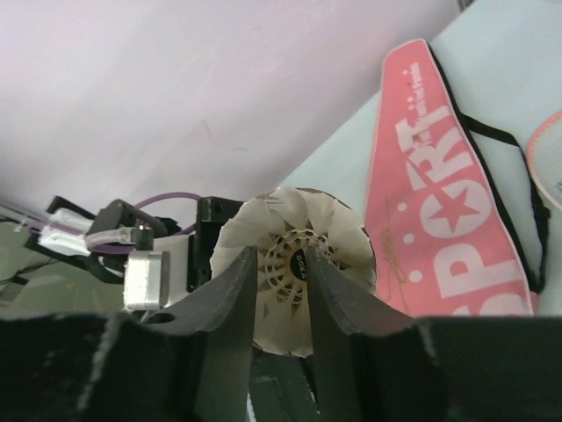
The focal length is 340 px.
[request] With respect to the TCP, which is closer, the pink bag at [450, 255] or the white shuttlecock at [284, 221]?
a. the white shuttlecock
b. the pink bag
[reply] a. the white shuttlecock
